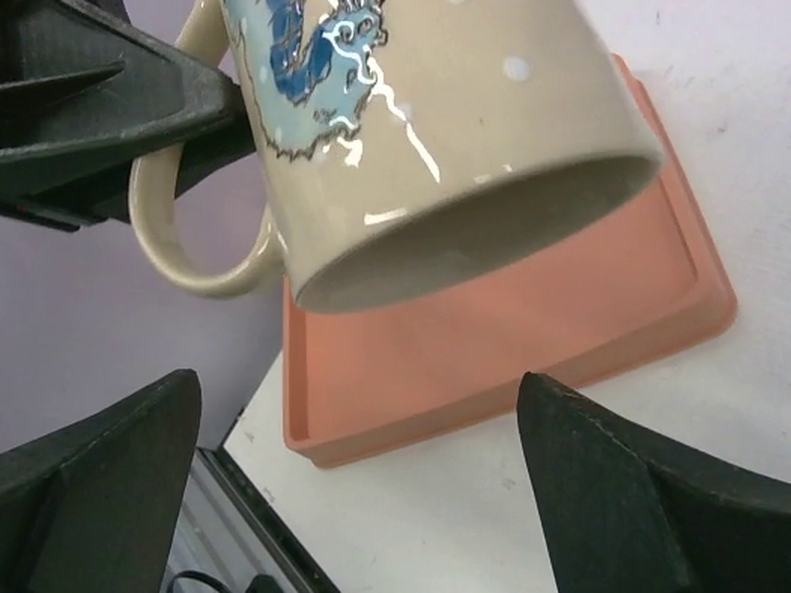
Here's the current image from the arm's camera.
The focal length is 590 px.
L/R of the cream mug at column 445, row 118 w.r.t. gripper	right
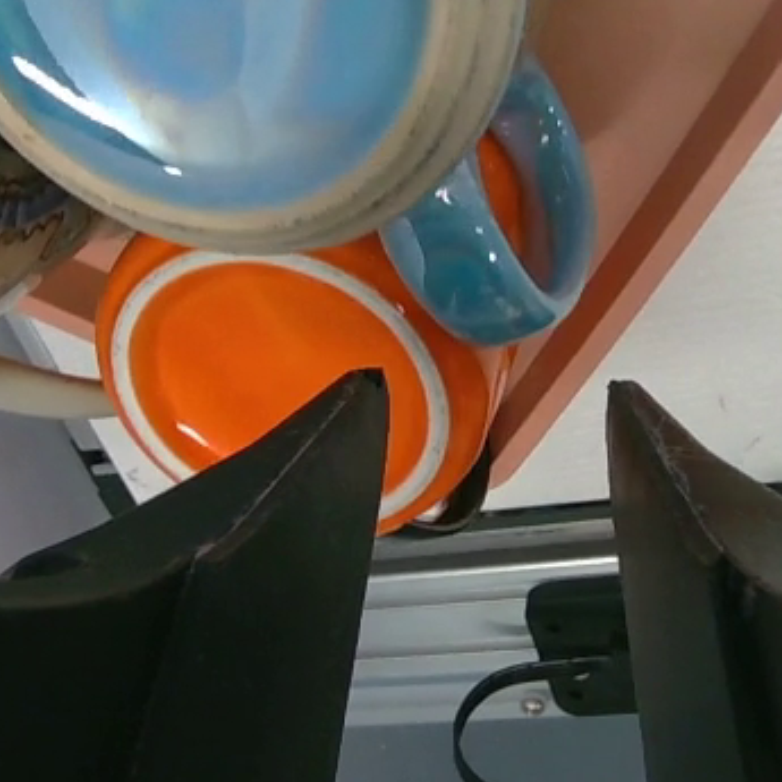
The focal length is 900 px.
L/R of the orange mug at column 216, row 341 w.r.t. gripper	left
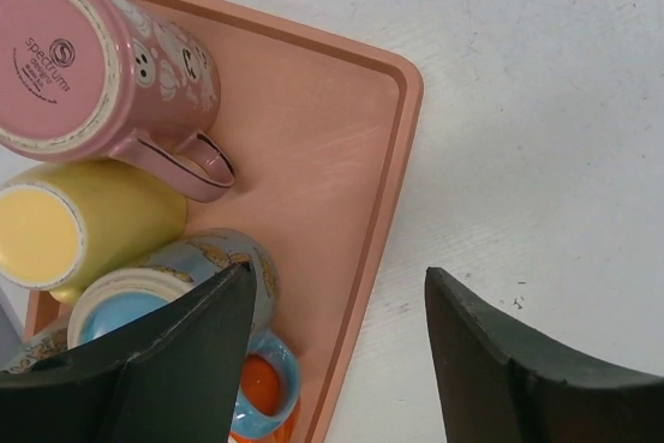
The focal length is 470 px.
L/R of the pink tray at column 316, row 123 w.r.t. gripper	left
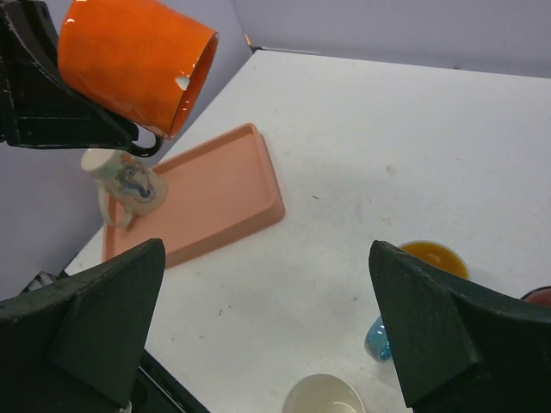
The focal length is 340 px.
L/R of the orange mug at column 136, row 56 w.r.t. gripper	left
